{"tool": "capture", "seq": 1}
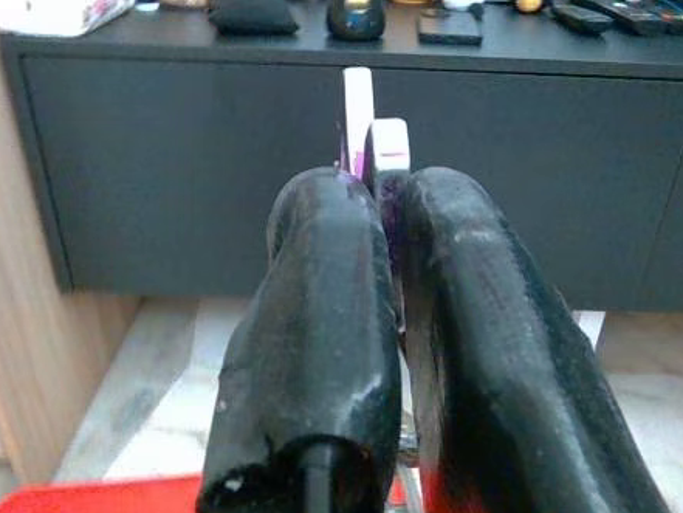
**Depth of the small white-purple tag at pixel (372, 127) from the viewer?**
3.9 in

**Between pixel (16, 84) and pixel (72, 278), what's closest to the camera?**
pixel (16, 84)

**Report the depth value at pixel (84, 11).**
25.3 in

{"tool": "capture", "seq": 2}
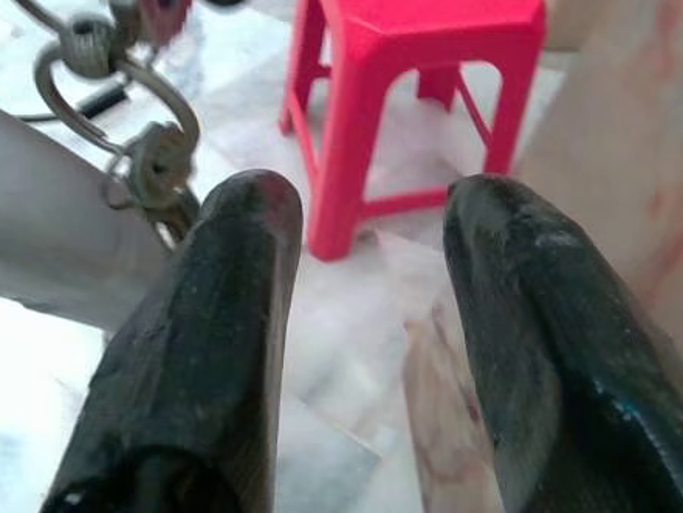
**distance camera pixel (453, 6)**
28.4 in

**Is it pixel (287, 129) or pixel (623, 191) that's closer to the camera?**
pixel (623, 191)

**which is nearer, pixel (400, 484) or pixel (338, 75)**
pixel (338, 75)

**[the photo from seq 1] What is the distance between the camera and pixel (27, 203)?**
28.5 in

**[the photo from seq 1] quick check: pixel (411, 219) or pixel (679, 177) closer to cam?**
pixel (411, 219)

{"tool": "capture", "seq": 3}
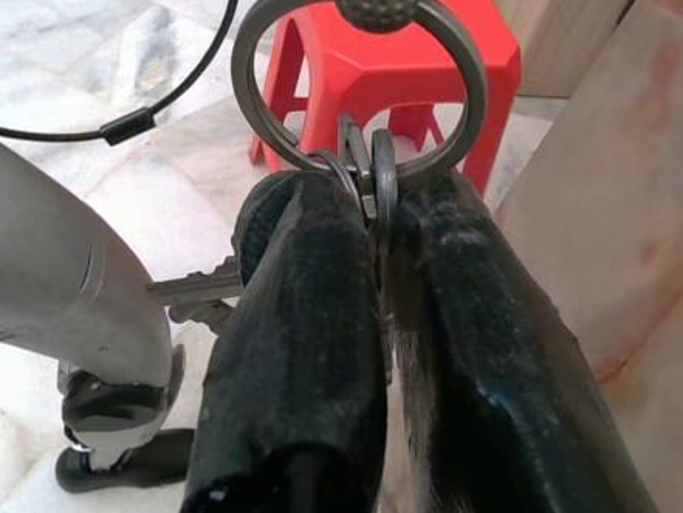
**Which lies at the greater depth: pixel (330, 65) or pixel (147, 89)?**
pixel (147, 89)

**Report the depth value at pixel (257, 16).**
3.2 in

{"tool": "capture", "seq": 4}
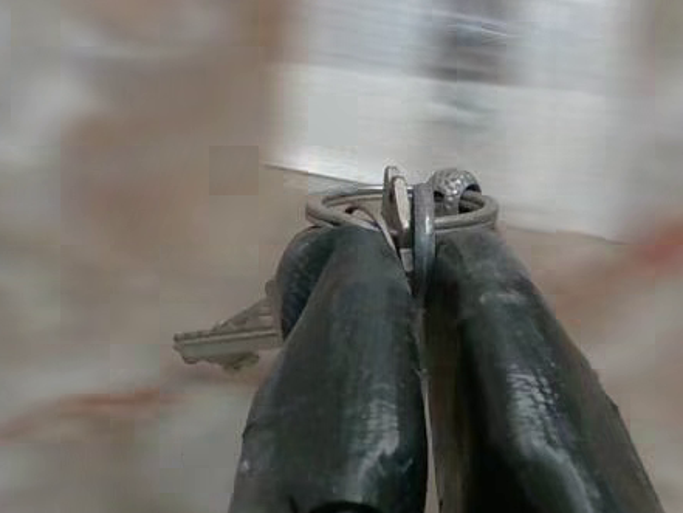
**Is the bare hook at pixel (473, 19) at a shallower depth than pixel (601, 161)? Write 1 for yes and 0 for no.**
1

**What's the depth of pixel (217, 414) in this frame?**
7.6 in

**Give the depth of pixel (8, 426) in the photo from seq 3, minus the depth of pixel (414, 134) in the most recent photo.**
25.0 in

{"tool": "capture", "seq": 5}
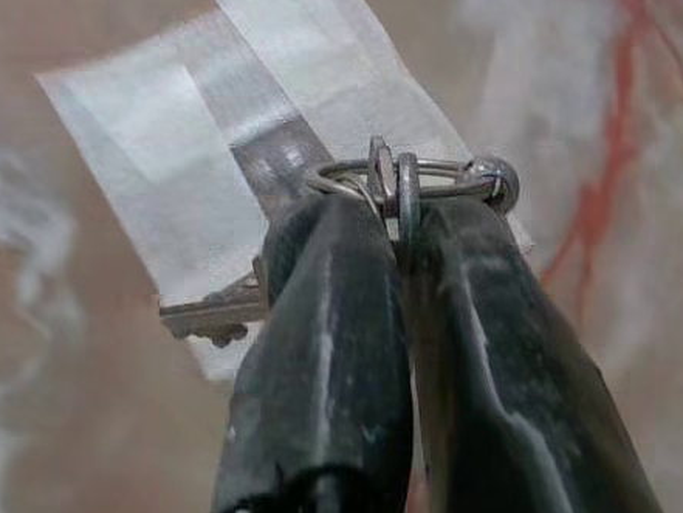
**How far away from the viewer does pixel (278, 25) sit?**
6.4 in

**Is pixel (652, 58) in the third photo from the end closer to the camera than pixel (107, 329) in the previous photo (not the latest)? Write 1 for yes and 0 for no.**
0

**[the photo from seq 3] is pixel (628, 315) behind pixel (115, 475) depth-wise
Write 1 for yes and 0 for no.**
0

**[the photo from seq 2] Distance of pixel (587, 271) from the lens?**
2.6 in

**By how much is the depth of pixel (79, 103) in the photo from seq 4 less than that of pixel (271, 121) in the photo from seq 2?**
40.9 in

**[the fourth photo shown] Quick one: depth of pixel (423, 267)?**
3.3 in

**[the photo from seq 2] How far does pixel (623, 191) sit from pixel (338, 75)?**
20.2 in

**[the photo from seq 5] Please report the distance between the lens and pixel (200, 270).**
6.4 in

